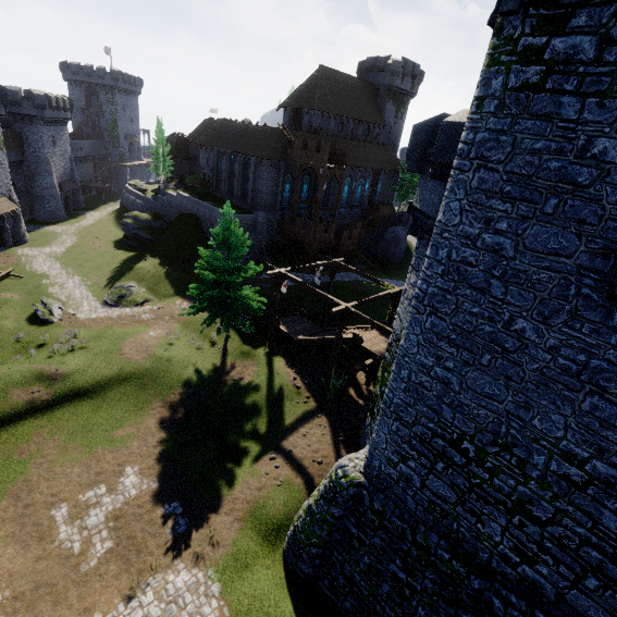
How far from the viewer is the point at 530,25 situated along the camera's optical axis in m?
6.42

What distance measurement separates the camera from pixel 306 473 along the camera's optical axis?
59.8 feet

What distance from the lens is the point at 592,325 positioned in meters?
6.86

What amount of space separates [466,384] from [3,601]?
16508mm

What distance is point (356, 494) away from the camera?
39.9 ft

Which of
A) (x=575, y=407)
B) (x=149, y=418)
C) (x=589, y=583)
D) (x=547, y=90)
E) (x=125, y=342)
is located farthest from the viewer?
(x=125, y=342)

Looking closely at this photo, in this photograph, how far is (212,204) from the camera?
4076 cm

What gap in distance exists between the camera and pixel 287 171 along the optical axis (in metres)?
40.0

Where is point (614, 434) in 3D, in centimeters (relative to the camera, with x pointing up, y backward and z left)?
(-240, -703, -587)

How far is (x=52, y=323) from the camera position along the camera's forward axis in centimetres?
2767

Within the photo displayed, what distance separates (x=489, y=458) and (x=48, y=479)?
18.8 m

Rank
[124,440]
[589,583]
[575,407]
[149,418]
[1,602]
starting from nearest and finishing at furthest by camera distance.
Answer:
[575,407] → [589,583] → [1,602] → [124,440] → [149,418]

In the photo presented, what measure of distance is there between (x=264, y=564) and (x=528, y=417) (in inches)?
478

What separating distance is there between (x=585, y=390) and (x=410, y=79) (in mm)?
58242

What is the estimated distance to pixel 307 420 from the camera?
21418 mm

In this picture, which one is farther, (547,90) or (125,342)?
(125,342)

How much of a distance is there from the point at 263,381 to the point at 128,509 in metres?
10.2

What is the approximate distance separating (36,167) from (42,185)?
257cm

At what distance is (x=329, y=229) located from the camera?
38.4 meters

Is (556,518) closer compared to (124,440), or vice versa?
(556,518)

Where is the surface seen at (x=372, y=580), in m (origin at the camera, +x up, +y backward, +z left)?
(-8.97, -12.05, -2.10)

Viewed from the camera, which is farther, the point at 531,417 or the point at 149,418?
the point at 149,418

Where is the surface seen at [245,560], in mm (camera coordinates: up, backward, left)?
(-10075, -14380, 2561)
